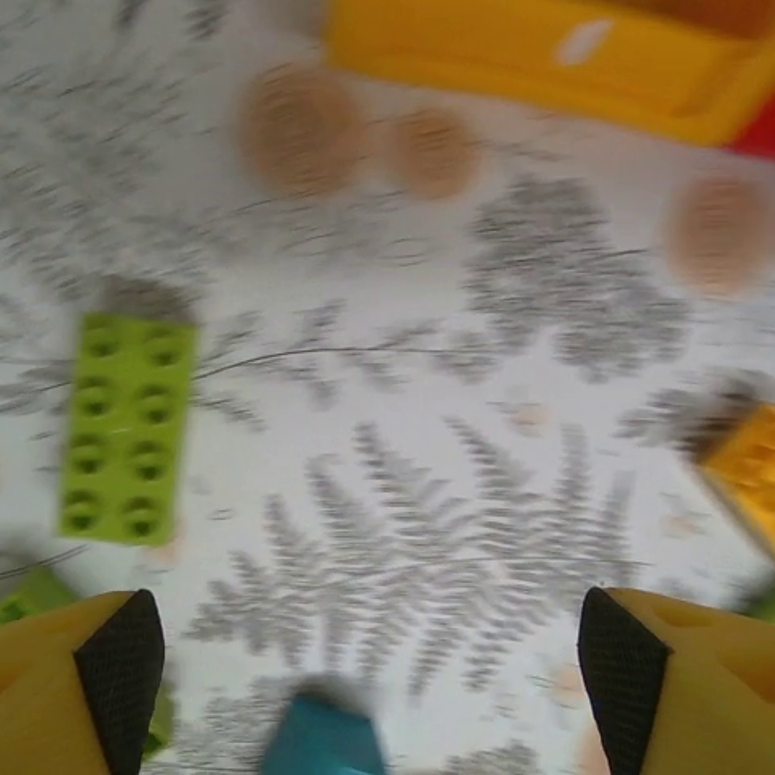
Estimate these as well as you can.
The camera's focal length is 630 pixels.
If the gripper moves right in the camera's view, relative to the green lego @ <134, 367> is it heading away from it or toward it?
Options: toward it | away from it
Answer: away from it
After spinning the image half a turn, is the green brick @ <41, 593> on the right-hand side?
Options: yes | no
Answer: yes
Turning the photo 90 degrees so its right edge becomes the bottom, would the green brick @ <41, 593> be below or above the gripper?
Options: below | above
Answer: above
